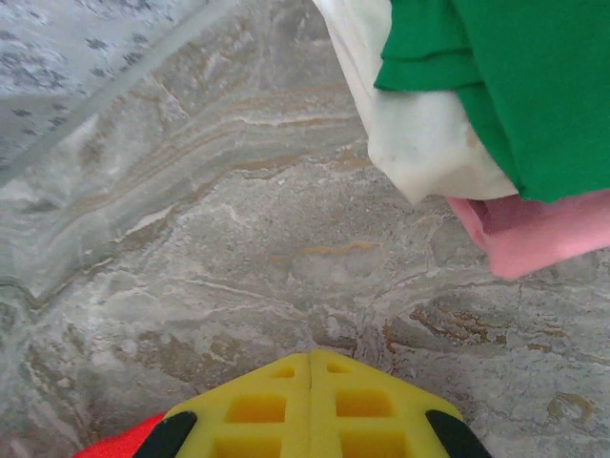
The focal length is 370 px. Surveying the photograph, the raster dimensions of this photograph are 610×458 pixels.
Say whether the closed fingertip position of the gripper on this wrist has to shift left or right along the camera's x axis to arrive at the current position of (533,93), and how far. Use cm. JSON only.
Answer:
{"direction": "right", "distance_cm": 5.4}

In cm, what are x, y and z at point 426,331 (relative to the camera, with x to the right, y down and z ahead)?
(5.6, 4.8, 17.3)

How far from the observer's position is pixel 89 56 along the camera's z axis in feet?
0.966

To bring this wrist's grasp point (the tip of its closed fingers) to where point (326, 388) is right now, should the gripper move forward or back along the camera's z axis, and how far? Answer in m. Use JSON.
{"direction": "back", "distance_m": 0.019}

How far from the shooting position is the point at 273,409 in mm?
73

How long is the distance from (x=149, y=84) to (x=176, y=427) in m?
0.274

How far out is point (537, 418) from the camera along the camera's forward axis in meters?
0.151

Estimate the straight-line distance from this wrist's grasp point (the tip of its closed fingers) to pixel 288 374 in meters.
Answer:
0.013

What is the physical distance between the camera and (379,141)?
0.131 m

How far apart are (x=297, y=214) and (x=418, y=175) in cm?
9.9

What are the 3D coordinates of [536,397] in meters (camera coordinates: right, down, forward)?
(0.094, 0.069, 0.151)

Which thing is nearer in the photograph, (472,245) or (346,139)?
(472,245)

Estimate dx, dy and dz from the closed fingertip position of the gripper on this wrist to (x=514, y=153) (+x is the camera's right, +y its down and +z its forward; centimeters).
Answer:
(5.1, -5.5, 0.0)

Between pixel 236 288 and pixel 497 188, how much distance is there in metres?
0.157

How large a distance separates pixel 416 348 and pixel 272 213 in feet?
0.348

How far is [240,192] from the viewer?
230mm

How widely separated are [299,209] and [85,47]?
224mm

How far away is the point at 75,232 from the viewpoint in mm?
312

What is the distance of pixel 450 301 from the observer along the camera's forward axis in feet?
0.555

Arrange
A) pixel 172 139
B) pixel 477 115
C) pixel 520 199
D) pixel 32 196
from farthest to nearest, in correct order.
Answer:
pixel 32 196 → pixel 172 139 → pixel 520 199 → pixel 477 115

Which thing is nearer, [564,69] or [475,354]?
[564,69]

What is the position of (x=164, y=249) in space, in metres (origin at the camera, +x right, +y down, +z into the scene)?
(-0.099, 0.014, 0.259)

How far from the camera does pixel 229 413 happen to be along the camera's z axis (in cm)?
6.8

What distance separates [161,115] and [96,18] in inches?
3.27

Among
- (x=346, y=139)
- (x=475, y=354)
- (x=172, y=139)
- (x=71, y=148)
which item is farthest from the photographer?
(x=71, y=148)

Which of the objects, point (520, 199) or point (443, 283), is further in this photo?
point (443, 283)

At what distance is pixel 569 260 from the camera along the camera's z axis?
0.486 ft
